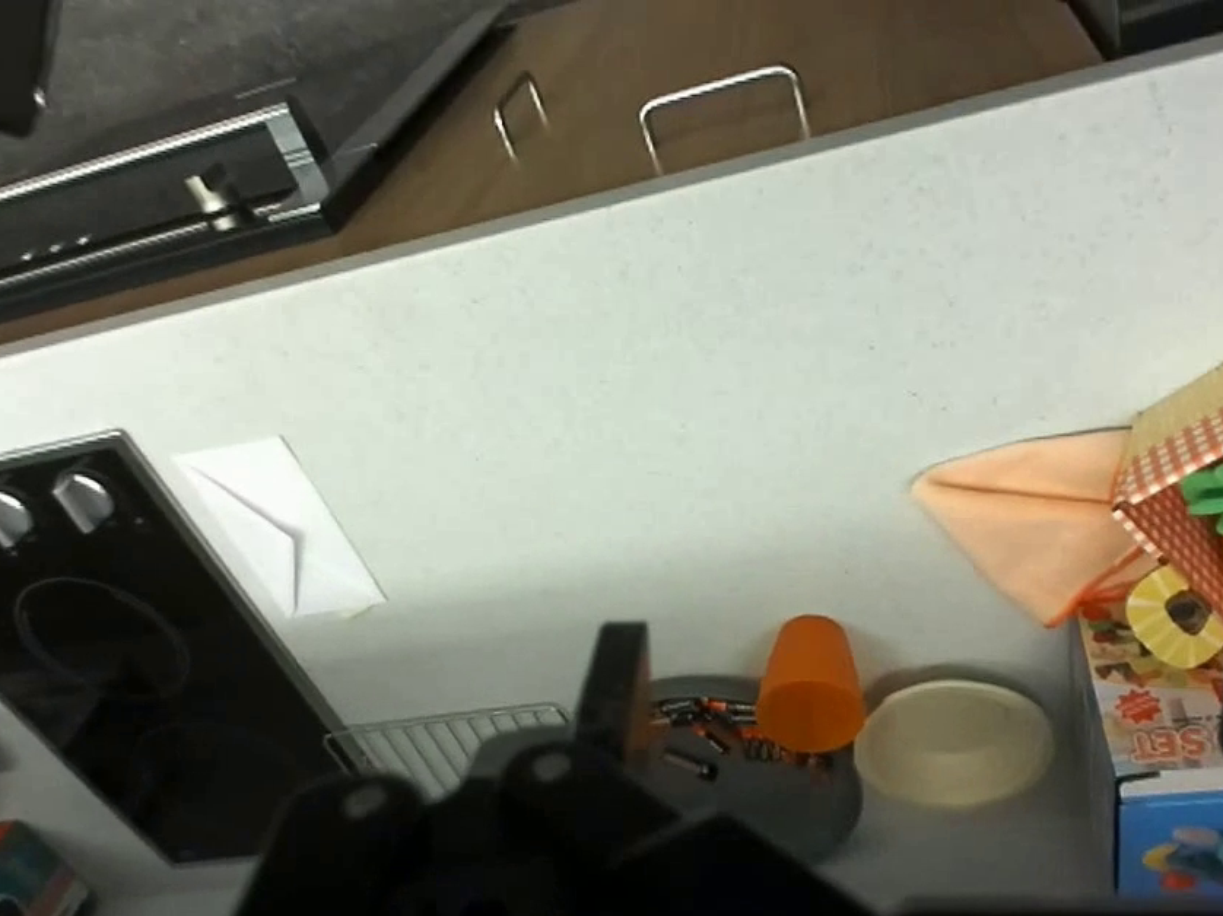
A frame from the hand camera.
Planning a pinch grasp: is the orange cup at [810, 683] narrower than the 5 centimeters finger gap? No
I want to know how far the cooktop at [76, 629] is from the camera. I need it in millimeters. 903 millimeters from the camera.
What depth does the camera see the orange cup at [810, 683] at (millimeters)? 750 millimeters.
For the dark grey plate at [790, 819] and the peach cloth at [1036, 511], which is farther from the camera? My answer is the dark grey plate.
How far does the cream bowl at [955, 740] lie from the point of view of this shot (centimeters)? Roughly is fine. Its depth is about 88 centimeters.
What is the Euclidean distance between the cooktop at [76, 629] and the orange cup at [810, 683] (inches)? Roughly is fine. The distance is about 25 inches.
